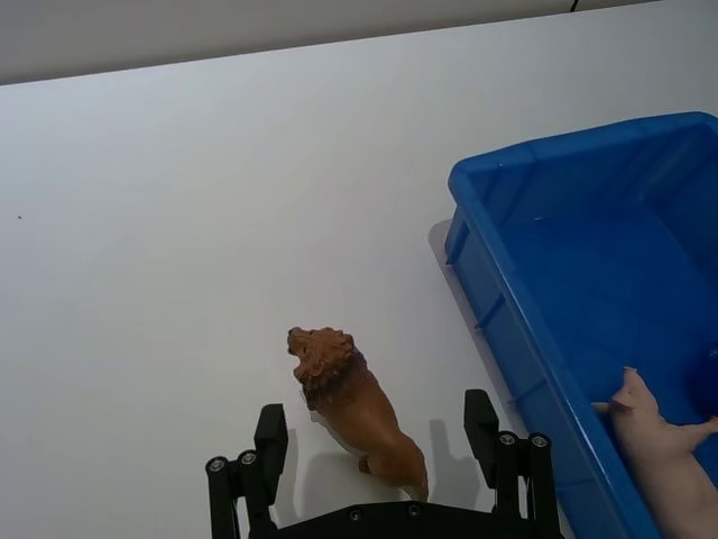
greater camera distance (the white desk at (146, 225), the brown toy lion doll) - the white desk
the brown toy lion doll span - 8 centimeters
width (the brown toy lion doll) - 3 centimeters
